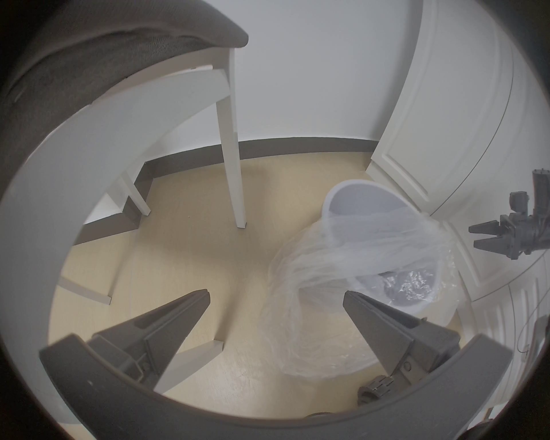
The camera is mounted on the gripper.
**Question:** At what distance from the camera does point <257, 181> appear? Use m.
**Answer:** 0.584 m

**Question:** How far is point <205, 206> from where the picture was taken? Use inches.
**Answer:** 19.1 in

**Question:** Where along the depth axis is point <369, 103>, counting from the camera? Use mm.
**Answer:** 579 mm

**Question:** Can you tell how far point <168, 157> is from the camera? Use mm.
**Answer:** 518 mm

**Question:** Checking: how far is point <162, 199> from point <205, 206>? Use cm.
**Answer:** 19.9 cm

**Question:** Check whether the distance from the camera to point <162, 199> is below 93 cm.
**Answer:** Yes

